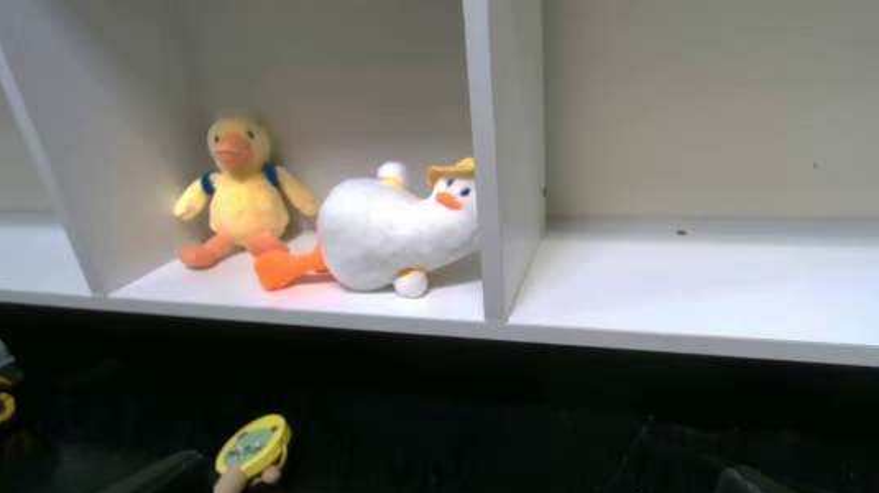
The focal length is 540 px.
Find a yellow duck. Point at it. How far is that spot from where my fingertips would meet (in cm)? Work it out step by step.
Where the fingertips would meet: pixel (470, 466), depth ≈ 9.9 cm
Yellow duck: pixel (247, 188), depth ≈ 45.4 cm
Forward = object depth − fingertip depth = 45.4 − 9.9 = 35.5 cm
Right of the fingertips ≈ -18.8 cm
Down from the fingertips ≈ -12.6 cm
Total distance = √(forward² + right² + down²) = √(35.5² + (-18.8)² + (-12.6)²) = 42.1 cm
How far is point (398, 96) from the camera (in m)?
0.46
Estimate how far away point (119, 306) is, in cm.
40.8
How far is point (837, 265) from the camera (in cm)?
35.7
